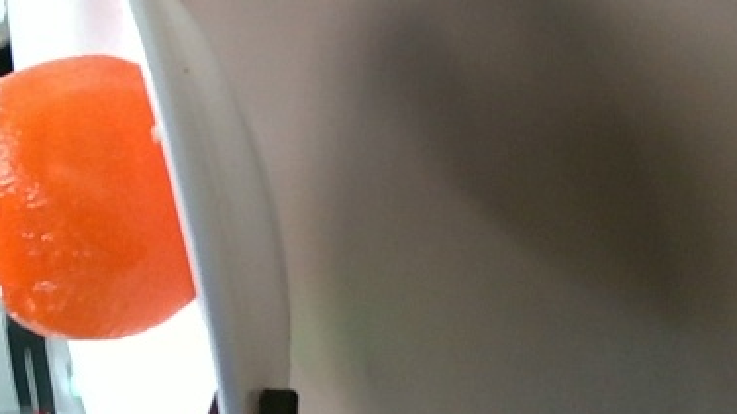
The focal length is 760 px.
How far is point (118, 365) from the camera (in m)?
0.260
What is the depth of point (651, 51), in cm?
14.6
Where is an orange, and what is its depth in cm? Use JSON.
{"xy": [65, 175], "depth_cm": 16.7}
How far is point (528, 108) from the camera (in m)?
0.184
